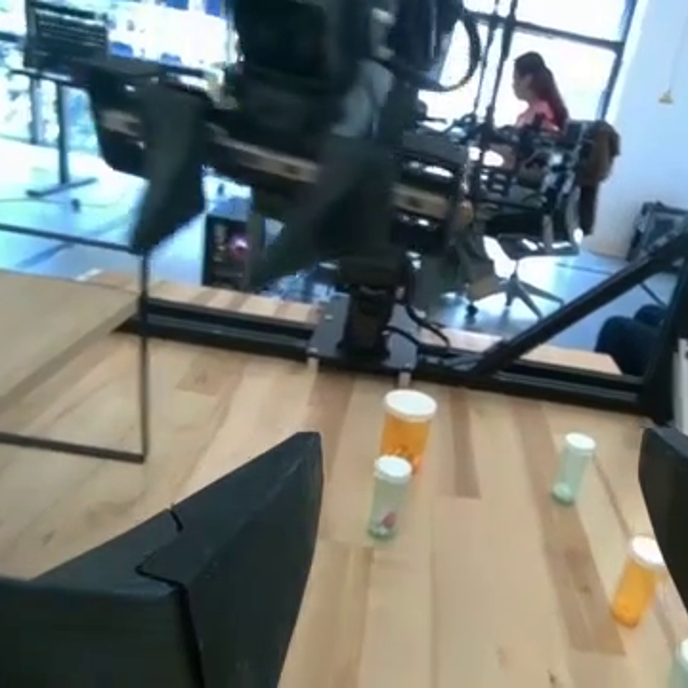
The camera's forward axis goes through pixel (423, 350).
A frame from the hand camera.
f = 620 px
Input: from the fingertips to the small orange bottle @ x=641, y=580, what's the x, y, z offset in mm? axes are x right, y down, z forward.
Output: (141, 141, 320)
